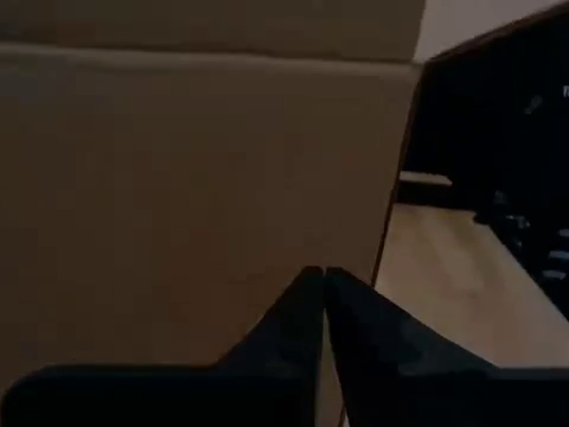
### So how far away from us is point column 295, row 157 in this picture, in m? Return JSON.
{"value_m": 0.140}

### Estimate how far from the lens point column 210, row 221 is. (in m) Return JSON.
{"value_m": 0.145}

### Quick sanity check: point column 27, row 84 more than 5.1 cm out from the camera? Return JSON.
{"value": true}

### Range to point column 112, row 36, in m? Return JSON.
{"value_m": 0.122}

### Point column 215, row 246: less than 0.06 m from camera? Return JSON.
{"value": false}

